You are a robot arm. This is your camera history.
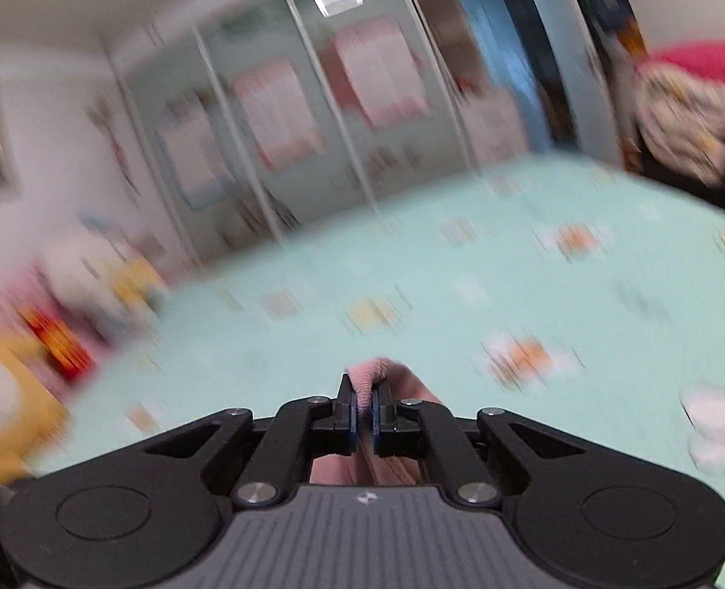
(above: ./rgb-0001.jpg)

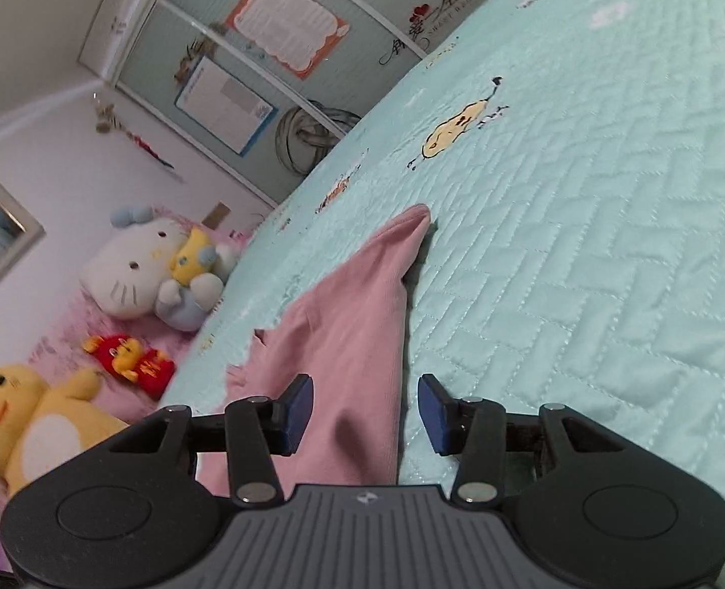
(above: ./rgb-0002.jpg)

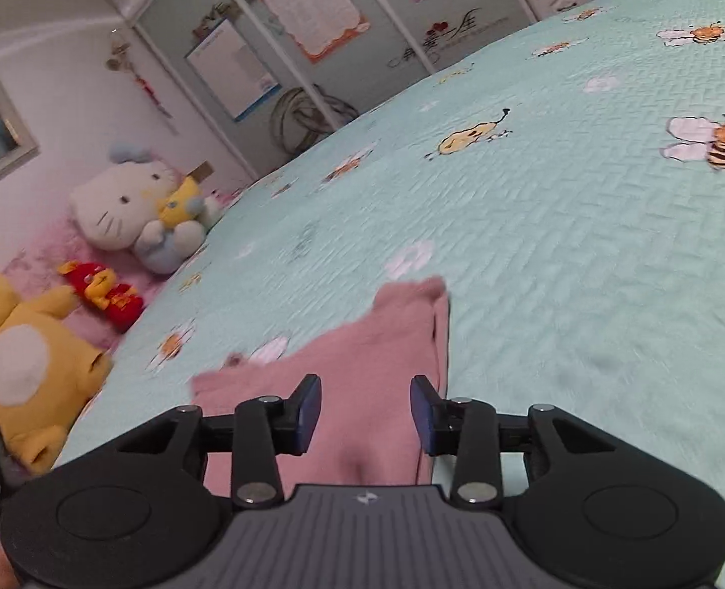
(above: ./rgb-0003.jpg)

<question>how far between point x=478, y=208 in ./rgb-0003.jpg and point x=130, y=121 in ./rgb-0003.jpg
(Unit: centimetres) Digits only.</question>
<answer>222</answer>
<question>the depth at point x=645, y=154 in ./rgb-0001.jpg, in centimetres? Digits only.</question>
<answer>120</answer>
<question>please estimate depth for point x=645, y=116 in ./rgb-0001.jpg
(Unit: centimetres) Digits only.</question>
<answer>110</answer>
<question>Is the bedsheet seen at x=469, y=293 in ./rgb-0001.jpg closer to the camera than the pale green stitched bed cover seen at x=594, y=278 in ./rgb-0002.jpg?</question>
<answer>No</answer>
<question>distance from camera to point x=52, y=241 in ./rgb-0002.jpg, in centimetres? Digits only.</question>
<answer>130</answer>
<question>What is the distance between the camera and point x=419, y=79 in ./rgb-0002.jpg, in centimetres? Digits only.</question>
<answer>74</answer>
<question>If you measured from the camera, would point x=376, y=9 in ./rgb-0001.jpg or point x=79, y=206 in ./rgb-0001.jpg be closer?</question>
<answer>point x=79, y=206 in ./rgb-0001.jpg</answer>
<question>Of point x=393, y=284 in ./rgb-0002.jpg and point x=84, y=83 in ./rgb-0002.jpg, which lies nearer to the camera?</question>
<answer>point x=393, y=284 in ./rgb-0002.jpg</answer>
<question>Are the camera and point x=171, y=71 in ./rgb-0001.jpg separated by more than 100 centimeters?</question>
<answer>Yes</answer>
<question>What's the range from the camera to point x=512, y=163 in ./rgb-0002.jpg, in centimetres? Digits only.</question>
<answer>22</answer>
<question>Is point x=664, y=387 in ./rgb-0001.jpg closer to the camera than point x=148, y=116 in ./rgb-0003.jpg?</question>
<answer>Yes</answer>
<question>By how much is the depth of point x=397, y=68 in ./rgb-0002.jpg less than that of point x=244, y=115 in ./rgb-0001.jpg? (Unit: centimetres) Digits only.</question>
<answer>42</answer>
